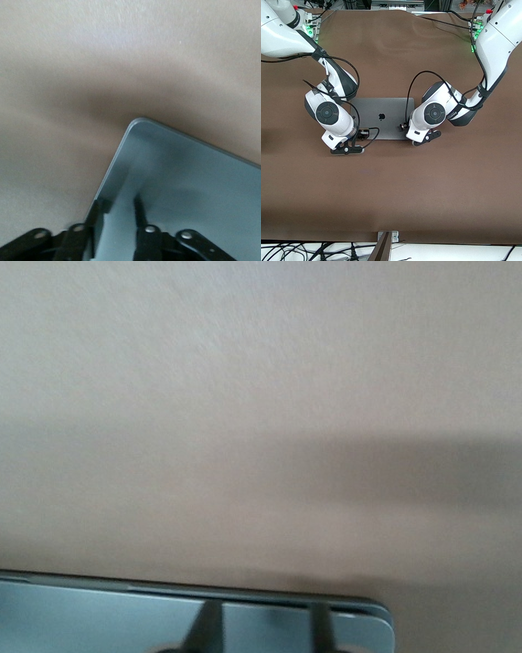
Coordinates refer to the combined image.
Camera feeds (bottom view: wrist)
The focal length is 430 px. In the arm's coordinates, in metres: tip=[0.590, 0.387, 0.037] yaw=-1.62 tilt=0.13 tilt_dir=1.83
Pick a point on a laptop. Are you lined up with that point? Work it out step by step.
Laptop: at (39, 630)
Where the gripper would land: (282, 582)
Offset right in the image ≈ -0.124 m
Offset up in the image ≈ -0.027 m
Image right, in the arm's axes = (cos(yaw), sin(yaw)) = (cos(-1.62), sin(-1.62)) = (-0.049, -0.999)
Image up, in the arm's axes = (-sin(yaw), cos(yaw)) = (0.999, -0.049)
Move = offset right × image right + offset up × image up = -0.124 × (-0.049, -0.999) + (-0.027) × (0.999, -0.049) = (-0.021, 0.125) m
Goal = tip + move = (0.590, 0.387) + (-0.021, 0.125) = (0.569, 0.512) m
Length of the move = √((-0.021)² + 0.125²) = 0.127 m
Lined up (within 0.02 m)? 0.127 ≥ 0.02, so no
